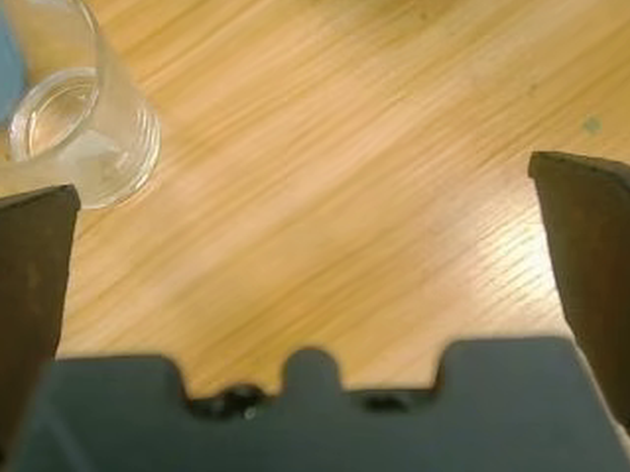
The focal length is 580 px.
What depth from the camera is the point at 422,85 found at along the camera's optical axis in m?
0.274

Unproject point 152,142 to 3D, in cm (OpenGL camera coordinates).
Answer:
(-7.2, 4.2, -25.7)

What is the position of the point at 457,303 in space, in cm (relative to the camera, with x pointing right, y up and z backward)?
(6.3, -3.0, -26.1)

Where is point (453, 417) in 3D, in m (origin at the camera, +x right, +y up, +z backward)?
(0.012, -0.016, -0.051)

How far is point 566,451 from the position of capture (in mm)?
49

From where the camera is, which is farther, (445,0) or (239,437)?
(445,0)

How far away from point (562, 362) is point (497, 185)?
22.4 cm

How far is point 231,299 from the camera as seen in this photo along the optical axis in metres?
0.260

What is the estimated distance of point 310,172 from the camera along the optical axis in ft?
0.881

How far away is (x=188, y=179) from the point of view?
0.268 meters

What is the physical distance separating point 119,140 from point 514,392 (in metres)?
0.199

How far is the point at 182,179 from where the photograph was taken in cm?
26.8

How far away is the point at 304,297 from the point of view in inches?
10.26

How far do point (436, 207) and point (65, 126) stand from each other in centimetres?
17.6

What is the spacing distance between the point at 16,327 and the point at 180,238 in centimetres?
17.3

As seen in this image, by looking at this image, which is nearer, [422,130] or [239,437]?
[239,437]

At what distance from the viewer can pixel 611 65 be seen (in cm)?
27.6

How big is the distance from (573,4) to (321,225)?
0.160m

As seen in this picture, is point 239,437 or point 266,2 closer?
point 239,437

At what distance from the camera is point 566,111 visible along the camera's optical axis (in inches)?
10.74

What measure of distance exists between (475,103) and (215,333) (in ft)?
0.522
